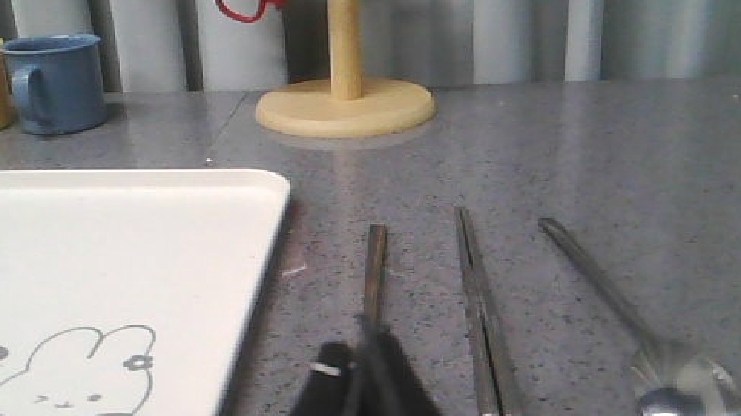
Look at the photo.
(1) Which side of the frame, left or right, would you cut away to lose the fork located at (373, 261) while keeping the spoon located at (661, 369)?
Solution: left
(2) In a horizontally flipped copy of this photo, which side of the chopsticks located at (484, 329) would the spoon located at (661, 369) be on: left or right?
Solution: left
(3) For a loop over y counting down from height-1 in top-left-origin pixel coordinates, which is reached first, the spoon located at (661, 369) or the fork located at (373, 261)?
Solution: the spoon
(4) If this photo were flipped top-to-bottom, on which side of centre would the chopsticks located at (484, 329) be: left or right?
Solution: right
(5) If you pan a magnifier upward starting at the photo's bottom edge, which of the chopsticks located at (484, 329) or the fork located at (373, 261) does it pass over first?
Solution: the chopsticks
